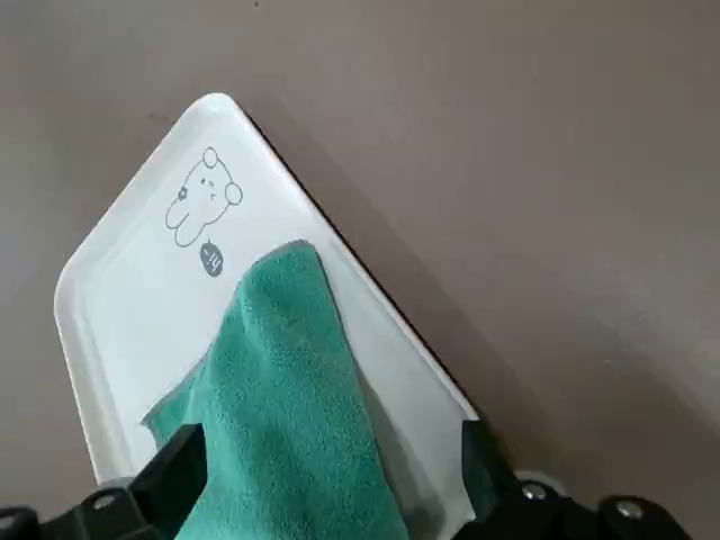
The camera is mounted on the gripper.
> How far must the jaws travel forward to reach the level of the green cloth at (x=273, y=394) in mm? A rough figure will do. Leave out the unit.
35
> Need the left-right offset of the green cloth wrt the fingertips. [mm] A rough figure will do.
30 left
